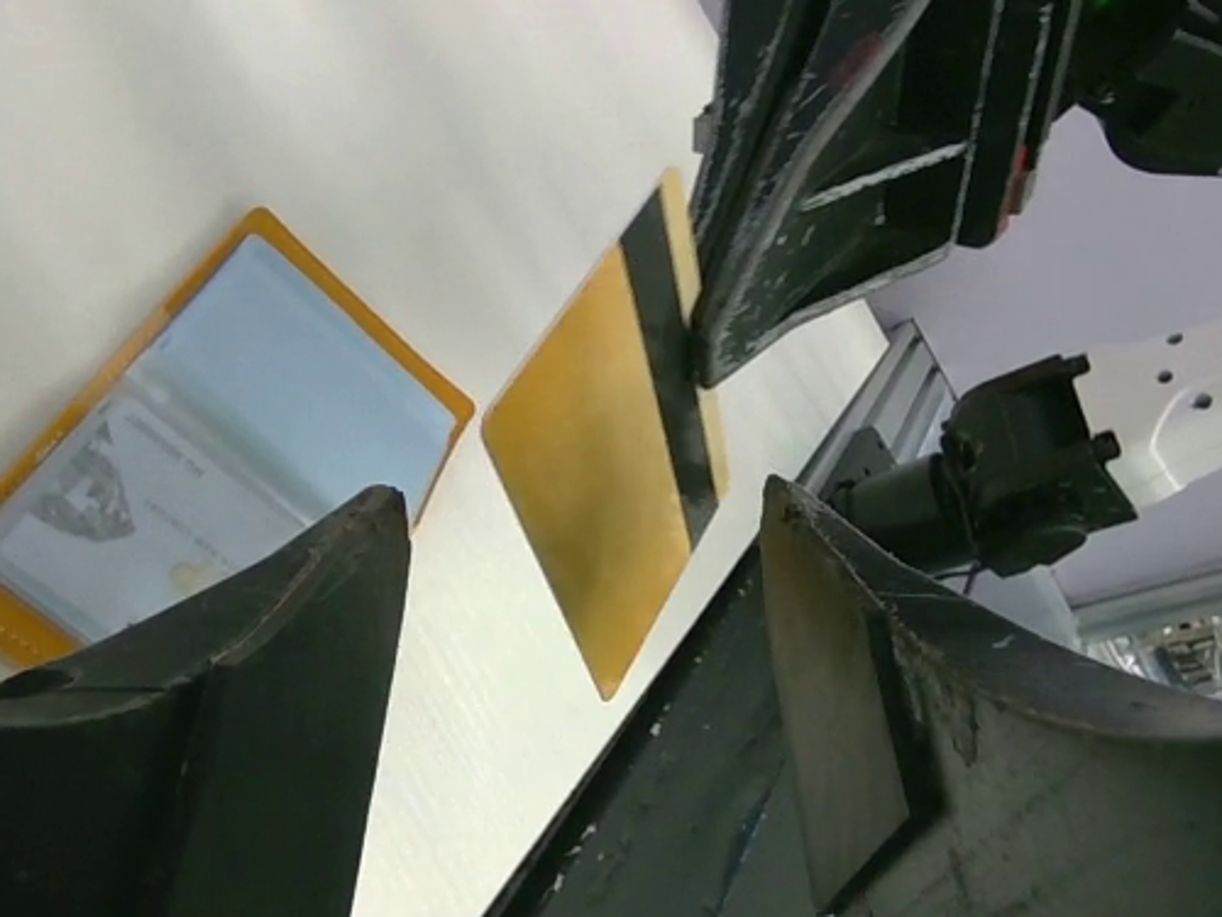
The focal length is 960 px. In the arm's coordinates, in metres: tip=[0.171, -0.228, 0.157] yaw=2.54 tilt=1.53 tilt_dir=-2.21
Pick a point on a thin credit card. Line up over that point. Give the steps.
Thin credit card: at (602, 436)
Where the gripper would land: (580, 506)
Offset right in the image ≈ -0.005 m, after correcting for the viewing angle (in raw pixels, the point is right of the landing spot)
Offset up in the image ≈ 0.007 m
Image right, in the arm's axes = (cos(yaw), sin(yaw)) = (cos(2.54), sin(2.54)) = (-0.824, 0.566)
Image up, in the arm's axes = (-sin(yaw), cos(yaw)) = (-0.566, -0.824)
Move = offset right * image right + offset up * image up = -0.005 * (-0.824, 0.566) + 0.007 * (-0.566, -0.824) = (0.000, -0.009) m
Target = tip + move = (0.171, -0.228) + (0.000, -0.009) = (0.171, -0.237) m
Length of the move = sqrt(0.000^2 + (-0.009)^2) = 0.009 m
Lined up before the move (within 0.02 m)? 0.009 < 0.02, so yes
